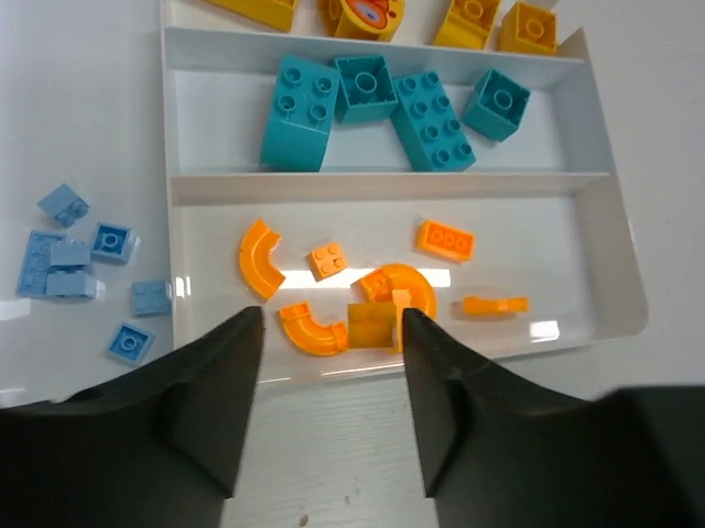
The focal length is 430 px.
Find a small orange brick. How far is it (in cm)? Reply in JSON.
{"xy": [326, 259], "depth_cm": 23.4}
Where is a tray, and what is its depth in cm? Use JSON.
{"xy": [540, 197], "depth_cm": 28.8}
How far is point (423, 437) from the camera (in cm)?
11.6
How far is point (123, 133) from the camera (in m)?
0.229
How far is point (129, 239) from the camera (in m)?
0.213
